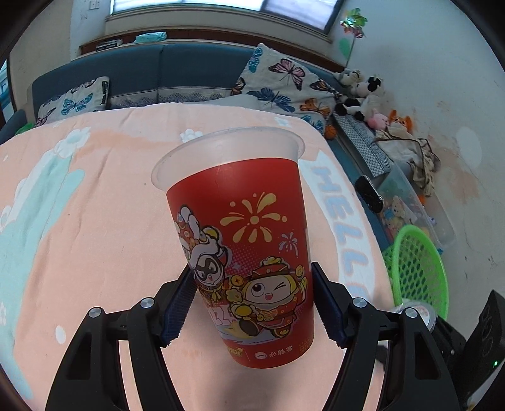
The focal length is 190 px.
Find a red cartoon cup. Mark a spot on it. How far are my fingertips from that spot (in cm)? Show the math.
Where the fingertips would meet: at (251, 266), depth: about 13.1 cm
Red cartoon cup: at (246, 247), depth: about 7.5 cm
Forward = object depth - fingertip depth = 7.5 - 13.1 = -5.6 cm
Right of the fingertips: about -0.2 cm
Down from the fingertips: about -2.2 cm
Distance = sqrt(forward^2 + right^2 + down^2) = sqrt((-5.6)^2 + (-0.2)^2 + (-2.2)^2) = 6.0 cm
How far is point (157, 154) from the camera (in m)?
0.259
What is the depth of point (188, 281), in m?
0.095
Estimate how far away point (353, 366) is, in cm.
4.0
